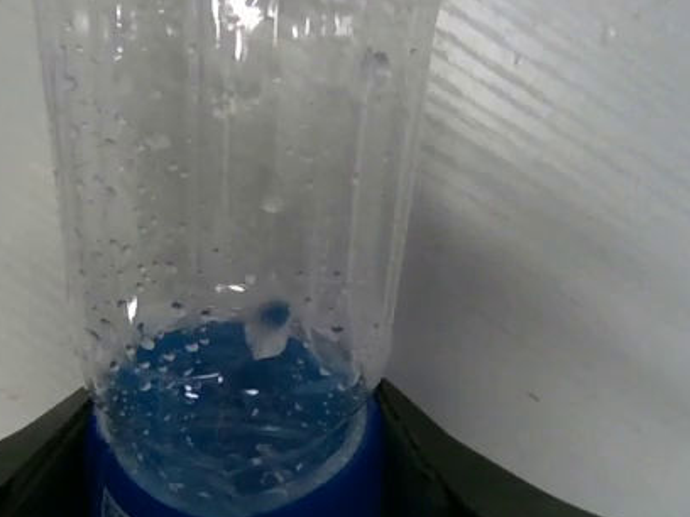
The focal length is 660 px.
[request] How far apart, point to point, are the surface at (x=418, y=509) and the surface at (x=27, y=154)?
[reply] 12.2 cm.
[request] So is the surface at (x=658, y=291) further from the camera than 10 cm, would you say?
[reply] Yes.
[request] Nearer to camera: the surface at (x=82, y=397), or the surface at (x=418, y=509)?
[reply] The surface at (x=418, y=509).
